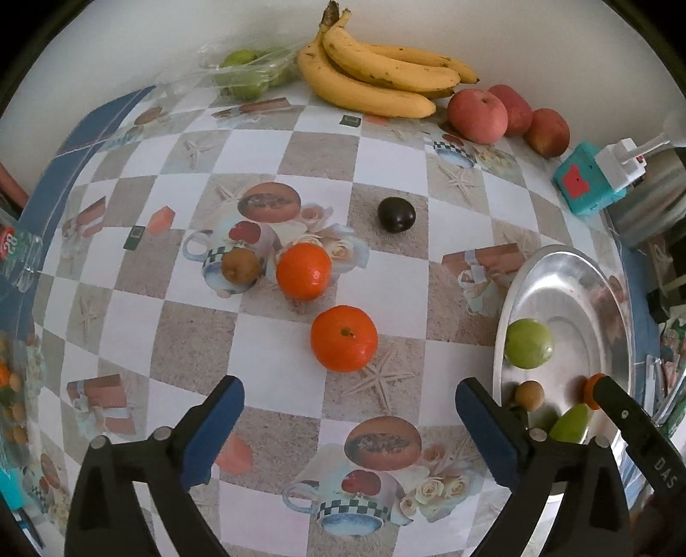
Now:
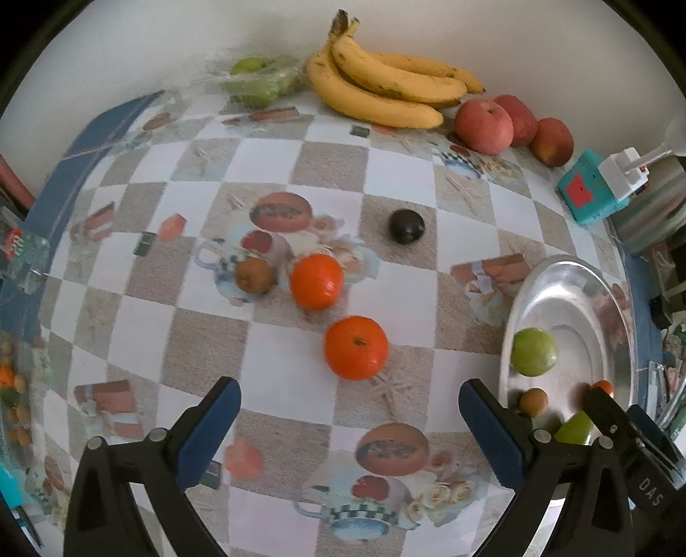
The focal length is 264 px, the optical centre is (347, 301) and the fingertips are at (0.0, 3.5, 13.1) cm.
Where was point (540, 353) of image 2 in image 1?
[535, 345]
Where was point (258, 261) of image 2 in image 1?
[245, 252]
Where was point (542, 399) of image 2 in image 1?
[538, 392]
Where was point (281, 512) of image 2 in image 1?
[271, 507]
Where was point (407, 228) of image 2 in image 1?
[398, 216]
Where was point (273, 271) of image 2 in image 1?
[260, 262]
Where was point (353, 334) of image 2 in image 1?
[341, 325]
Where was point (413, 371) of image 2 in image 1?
[404, 363]
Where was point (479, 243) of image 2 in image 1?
[472, 232]
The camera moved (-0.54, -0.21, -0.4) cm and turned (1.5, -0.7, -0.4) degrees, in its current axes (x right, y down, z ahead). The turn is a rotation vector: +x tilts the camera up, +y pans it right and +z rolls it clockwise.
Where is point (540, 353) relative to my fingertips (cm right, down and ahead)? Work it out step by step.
Match in image 1: (535, 345)
Lens distortion: too large to triangulate
Depth by eye ≈ 15.3 cm
Right of the camera ≈ 14.1 cm
Down from the camera ≈ 3.8 cm
From the fingertips = (right, down, depth) - fingertips = (14.1, 3.8, 15.3) - (0.0, 3.5, 13.1) = (14.1, 0.3, 2.2) cm
Between the fingers? no
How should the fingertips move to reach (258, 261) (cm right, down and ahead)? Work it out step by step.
Match in image 1: (245, 252)
Lens distortion: small
Without the rotation = (245, 252) rotated by (-1.5, 0.7, 0.4) degrees = (249, 259)
Shift in x = 249 - 258 = -9 px, too small to triangulate
Depth by eye ≈ 16.9 cm
Right of the camera ≈ -6.0 cm
Down from the camera ≈ -2.7 cm
From the fingertips = (right, down, depth) - fingertips = (-6.0, -2.7, 16.9) - (0.0, 3.5, 13.1) = (-6.0, -6.2, 3.8) cm
Between the fingers? no
